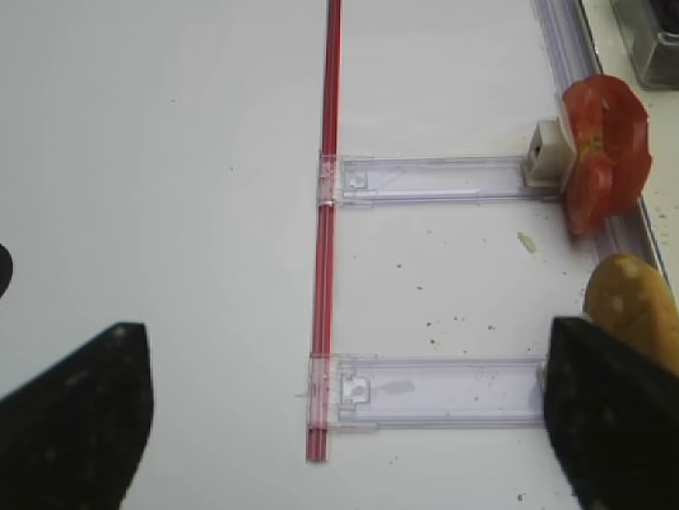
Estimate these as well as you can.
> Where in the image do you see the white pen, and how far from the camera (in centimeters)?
There isn't a white pen in this view.
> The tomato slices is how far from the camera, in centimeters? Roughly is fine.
Approx. 34 cm.
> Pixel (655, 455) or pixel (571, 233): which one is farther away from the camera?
Pixel (571, 233).
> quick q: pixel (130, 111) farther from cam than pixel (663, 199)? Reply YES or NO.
YES.
